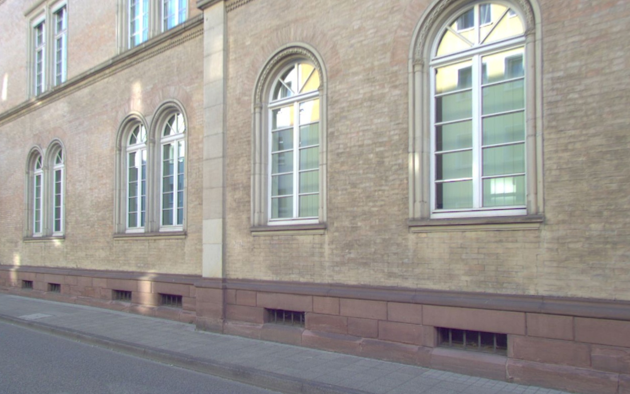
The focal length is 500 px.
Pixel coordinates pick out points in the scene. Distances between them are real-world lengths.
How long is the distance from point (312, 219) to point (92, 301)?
7.03 metres

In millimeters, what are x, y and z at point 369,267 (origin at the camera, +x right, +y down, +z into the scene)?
(728, 945, 6970)

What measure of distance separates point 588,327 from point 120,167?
9.91 metres

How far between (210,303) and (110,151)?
5.36 meters

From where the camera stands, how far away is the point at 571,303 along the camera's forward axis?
18.1 feet

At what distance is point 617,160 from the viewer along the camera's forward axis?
5442 mm

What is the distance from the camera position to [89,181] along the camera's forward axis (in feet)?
40.6

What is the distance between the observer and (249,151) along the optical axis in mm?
8490

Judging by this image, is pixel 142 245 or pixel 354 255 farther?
pixel 142 245

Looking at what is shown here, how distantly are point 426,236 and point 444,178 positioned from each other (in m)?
0.77

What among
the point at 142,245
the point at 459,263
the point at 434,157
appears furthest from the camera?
the point at 142,245

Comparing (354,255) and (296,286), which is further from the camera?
(296,286)

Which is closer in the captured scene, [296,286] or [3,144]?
[296,286]

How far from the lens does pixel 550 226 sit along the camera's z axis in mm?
5761

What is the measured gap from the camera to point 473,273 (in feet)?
20.2

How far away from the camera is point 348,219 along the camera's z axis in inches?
285

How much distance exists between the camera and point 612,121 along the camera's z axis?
5534 mm

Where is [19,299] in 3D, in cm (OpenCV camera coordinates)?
(-886, 297, 1386)

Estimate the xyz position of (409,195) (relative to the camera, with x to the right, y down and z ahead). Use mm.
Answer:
(1205, -1, 6730)

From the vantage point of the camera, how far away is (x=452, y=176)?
7.18 m

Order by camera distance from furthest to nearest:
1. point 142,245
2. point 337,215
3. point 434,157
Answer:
point 142,245, point 337,215, point 434,157

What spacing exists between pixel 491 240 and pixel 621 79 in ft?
6.51

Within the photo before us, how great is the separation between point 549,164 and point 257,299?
179 inches
